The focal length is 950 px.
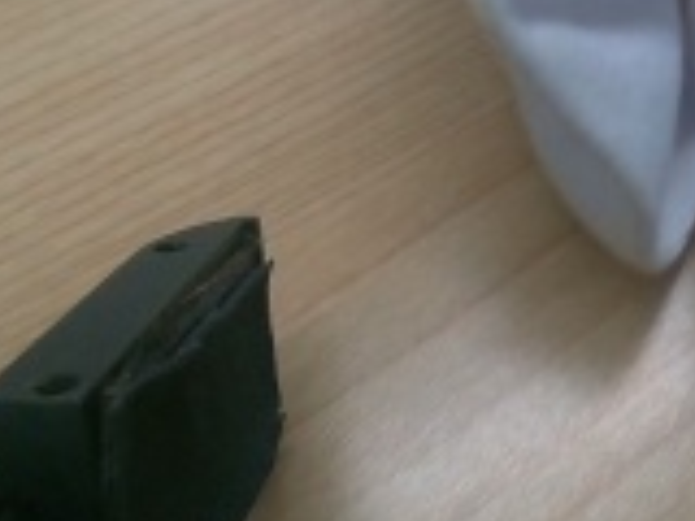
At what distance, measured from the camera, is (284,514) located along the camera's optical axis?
0.105 meters

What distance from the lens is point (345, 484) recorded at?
105mm

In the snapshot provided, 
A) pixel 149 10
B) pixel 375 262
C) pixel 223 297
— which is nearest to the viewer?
pixel 223 297

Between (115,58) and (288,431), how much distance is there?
59mm

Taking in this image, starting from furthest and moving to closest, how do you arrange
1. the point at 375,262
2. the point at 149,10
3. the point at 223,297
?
the point at 149,10, the point at 375,262, the point at 223,297

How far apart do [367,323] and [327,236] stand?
0.042ft

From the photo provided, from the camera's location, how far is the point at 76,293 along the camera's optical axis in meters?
0.122

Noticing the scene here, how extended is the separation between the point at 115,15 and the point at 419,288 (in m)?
0.060

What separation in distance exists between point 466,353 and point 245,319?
30 millimetres

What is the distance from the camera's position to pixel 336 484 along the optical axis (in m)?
0.105

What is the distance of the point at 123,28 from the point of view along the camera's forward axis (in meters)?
0.139

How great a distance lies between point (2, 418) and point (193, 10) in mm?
83

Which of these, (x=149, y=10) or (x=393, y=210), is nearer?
(x=393, y=210)

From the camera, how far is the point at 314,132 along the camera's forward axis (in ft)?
0.413

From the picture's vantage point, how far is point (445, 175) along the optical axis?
0.392ft

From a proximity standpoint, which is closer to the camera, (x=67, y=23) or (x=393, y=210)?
(x=393, y=210)

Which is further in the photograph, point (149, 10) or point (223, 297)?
point (149, 10)

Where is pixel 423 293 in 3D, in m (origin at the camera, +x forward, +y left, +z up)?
(0.113, -0.009, -0.004)

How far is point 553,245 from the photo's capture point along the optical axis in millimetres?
112

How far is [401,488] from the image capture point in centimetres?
10.3

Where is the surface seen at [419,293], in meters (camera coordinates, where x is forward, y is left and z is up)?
(0.113, -0.009, -0.004)

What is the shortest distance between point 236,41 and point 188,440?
7.1 cm

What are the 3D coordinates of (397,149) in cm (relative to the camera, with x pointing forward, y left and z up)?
(12.2, -0.7, 1.4)
